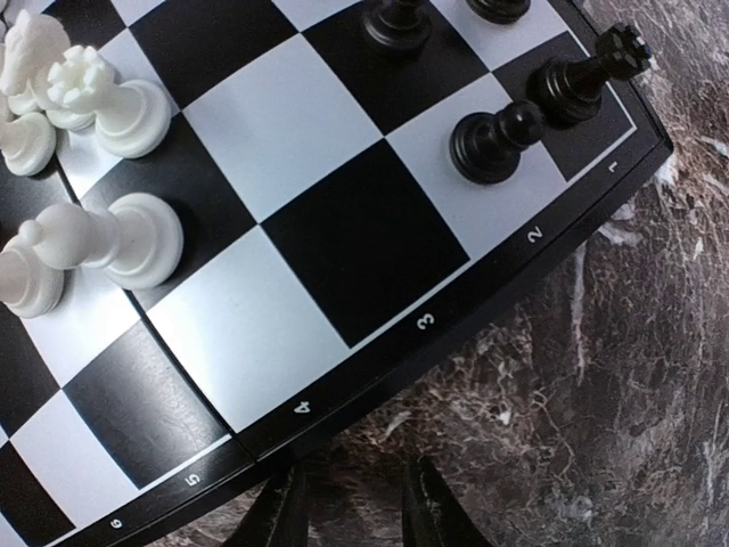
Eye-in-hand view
Query: Work out which of point [93, 512] and point [682, 342] is closer to the camera. Answer in JSON.
Result: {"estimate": "point [93, 512]"}
Query: What's the extra depth of point [547, 323] beyond point [334, 199] (mm)? Answer in JSON.
Result: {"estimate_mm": 23}
Query: Is the camera closer to point [605, 529] than to point [439, 197]? Answer in JSON.
Result: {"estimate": false}
Query: Could you estimate how far point [682, 358] is from the camera (mm)? Answer in JSON.
Result: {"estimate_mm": 104}
